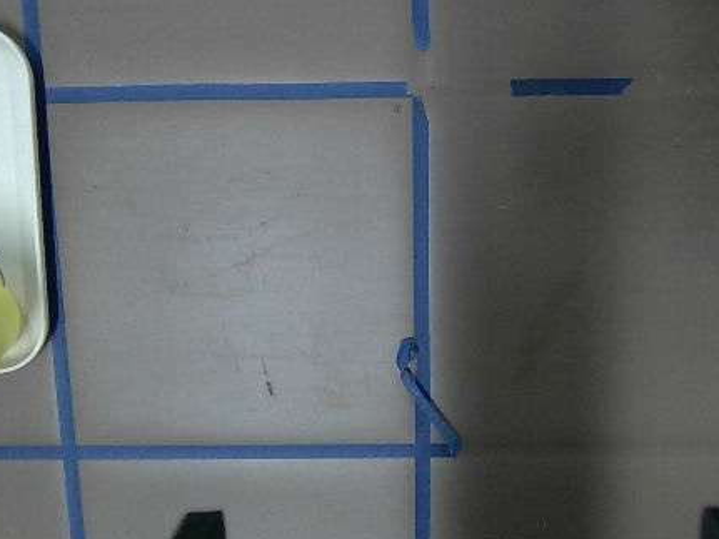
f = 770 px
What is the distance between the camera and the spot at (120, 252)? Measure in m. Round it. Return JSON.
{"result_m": 0.51}
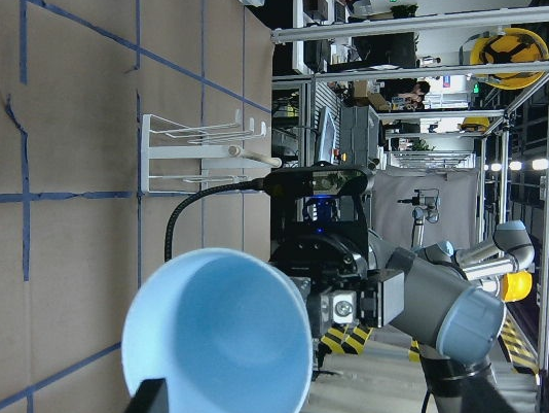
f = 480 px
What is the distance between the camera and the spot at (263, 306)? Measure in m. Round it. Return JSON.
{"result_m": 0.25}
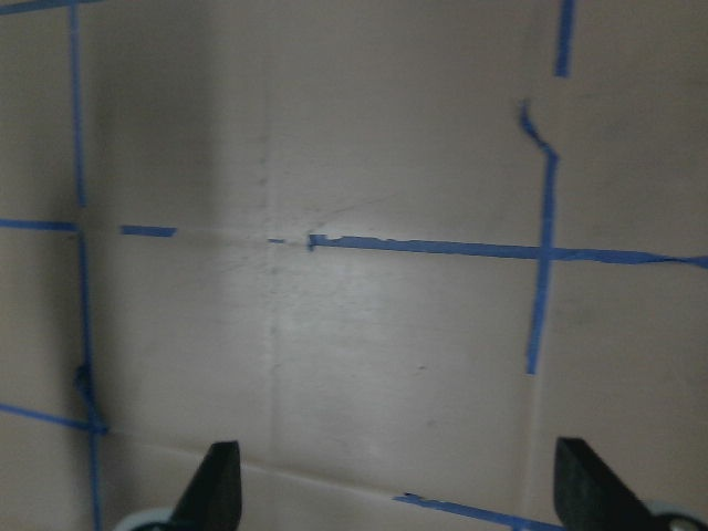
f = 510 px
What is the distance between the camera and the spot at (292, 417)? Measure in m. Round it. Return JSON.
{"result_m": 0.51}
